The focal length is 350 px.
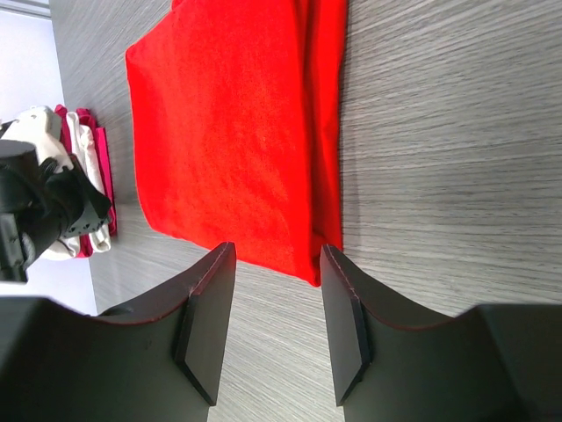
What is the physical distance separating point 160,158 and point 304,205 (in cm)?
18.7

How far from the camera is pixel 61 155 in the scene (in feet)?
1.277

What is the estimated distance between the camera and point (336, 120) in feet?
0.636

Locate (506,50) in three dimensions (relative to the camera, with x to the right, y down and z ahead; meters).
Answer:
(0.089, -0.063, 0.135)

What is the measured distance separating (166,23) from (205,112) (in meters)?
0.090

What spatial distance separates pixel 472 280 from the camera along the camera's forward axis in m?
0.157

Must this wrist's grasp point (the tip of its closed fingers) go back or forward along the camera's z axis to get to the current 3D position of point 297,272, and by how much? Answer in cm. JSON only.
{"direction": "forward", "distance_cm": 5.6}

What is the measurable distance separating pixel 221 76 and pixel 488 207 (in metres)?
0.174

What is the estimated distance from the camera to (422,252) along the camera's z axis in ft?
0.568

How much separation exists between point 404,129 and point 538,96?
0.056 metres

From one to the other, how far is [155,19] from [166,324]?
37.6 centimetres

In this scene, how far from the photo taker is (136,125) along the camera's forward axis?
1.137 ft

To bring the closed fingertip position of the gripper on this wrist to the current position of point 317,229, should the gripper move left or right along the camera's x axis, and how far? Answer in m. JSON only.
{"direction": "right", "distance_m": 0.024}

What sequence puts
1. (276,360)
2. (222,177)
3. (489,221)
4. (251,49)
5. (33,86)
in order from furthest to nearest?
(33,86) → (276,360) → (222,177) → (251,49) → (489,221)

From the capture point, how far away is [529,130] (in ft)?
0.437

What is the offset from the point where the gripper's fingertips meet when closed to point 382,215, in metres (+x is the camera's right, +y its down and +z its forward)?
(0.057, -0.015, 0.038)

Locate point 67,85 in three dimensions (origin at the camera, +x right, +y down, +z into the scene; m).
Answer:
(-0.418, -0.242, 0.661)

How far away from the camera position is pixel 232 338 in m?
0.329

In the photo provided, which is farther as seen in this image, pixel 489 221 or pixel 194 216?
pixel 194 216

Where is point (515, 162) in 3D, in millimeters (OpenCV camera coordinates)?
(95, -20, 138)

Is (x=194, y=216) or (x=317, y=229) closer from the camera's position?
(x=317, y=229)

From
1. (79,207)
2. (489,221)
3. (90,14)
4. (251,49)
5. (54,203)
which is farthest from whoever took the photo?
(90,14)

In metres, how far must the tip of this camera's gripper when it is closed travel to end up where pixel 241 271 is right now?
0.159

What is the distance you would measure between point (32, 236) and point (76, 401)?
14.04 inches

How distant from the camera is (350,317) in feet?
0.275

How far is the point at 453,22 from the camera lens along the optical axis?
0.147 metres

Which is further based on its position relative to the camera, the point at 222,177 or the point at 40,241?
the point at 40,241
